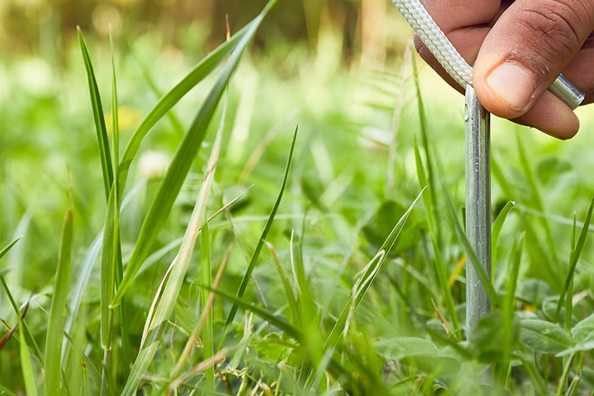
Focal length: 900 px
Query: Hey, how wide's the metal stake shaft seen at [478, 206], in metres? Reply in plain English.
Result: About 0.008 m across.
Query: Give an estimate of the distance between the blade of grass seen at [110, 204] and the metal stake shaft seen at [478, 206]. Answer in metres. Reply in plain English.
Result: Estimated: 0.128 m.
